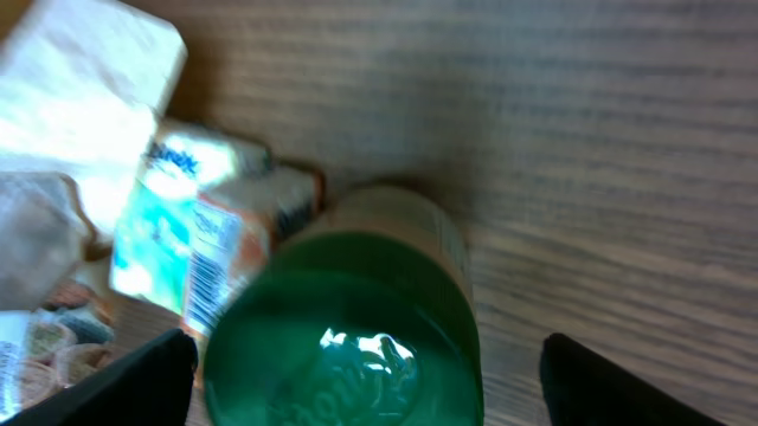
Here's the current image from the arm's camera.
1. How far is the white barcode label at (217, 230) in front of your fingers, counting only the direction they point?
1.1in
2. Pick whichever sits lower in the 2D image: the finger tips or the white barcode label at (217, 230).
the finger tips
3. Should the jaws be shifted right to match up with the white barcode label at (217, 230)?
no
